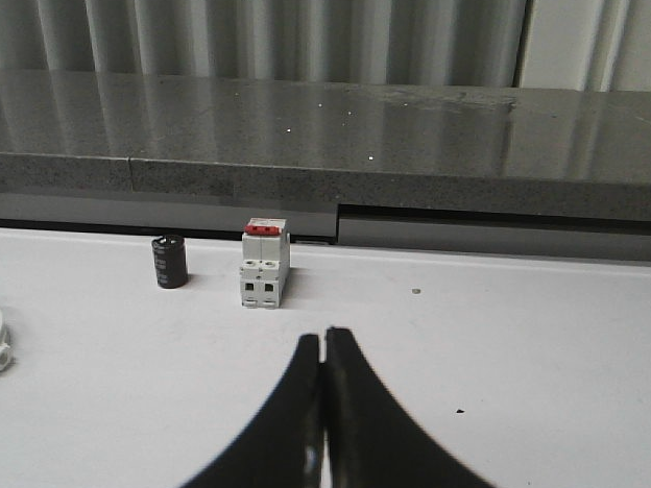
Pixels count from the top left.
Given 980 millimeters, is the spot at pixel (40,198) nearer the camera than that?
Yes.
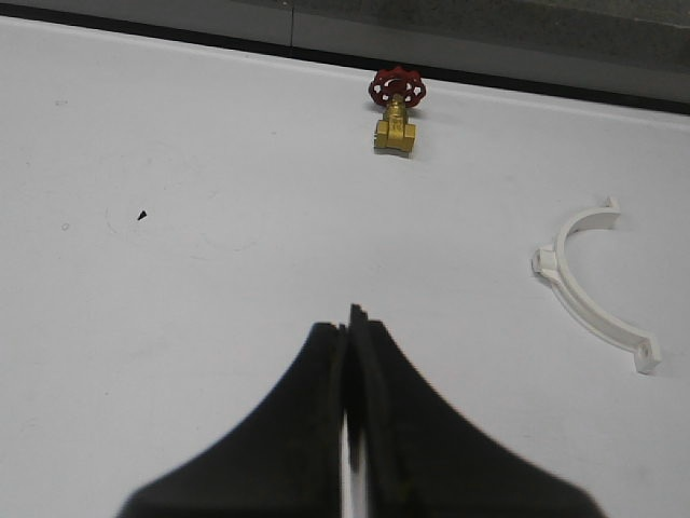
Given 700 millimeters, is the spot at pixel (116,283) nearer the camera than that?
Yes.
